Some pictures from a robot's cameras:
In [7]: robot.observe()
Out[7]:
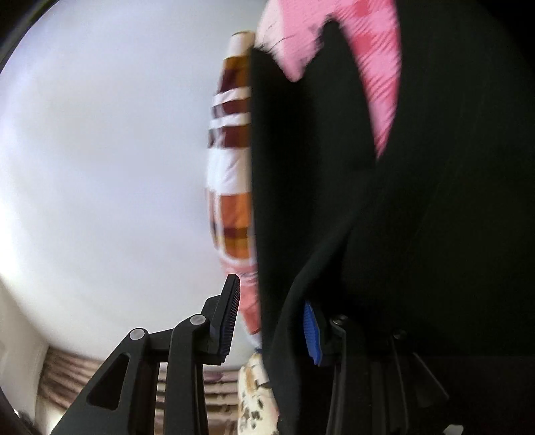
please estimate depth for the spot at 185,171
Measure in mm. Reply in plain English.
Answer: Somewhere near 544 millimeters.
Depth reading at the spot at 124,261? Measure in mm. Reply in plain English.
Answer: That's 639 millimeters.
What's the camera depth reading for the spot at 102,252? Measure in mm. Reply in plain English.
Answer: About 606 millimeters.
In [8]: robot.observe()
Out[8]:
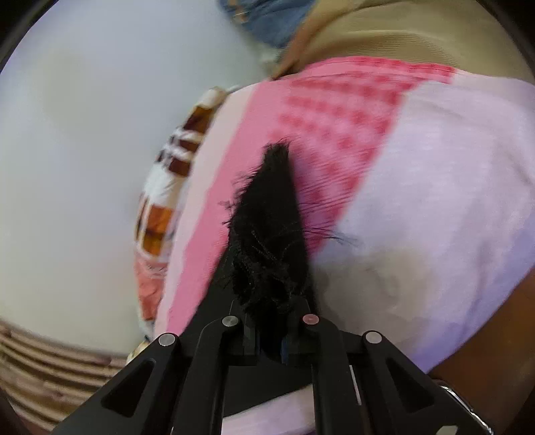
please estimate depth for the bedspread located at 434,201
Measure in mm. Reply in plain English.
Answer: About 86 millimeters from the camera.
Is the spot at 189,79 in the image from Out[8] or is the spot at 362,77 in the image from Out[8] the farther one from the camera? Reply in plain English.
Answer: The spot at 189,79 in the image from Out[8] lies farther out.
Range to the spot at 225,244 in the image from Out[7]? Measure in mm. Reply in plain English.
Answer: Looks like 519 millimeters.
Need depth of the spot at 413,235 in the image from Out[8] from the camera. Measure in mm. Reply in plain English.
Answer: Roughly 96 millimeters from the viewpoint.
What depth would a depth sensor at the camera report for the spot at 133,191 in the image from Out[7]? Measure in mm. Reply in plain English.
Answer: About 537 millimeters from the camera.
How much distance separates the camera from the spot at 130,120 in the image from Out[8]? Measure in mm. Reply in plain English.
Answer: 498 millimeters.
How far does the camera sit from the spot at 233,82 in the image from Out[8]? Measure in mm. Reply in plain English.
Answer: Roughly 578 millimeters.
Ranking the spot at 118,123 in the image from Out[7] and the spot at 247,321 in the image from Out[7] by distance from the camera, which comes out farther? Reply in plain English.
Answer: The spot at 247,321 in the image from Out[7] sits farther back.
